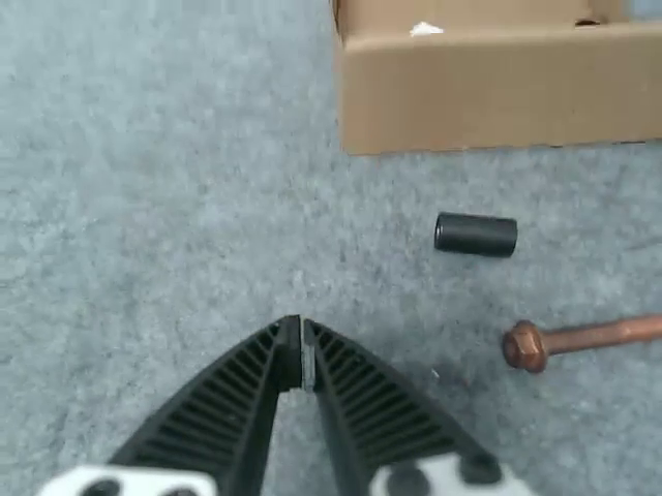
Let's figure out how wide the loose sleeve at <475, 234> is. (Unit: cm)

About 1.8 cm, judging by the image.

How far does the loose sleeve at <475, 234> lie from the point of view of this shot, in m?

Its depth is about 0.212 m.

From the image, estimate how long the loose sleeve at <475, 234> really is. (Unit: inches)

Somewhere around 1.4 in.

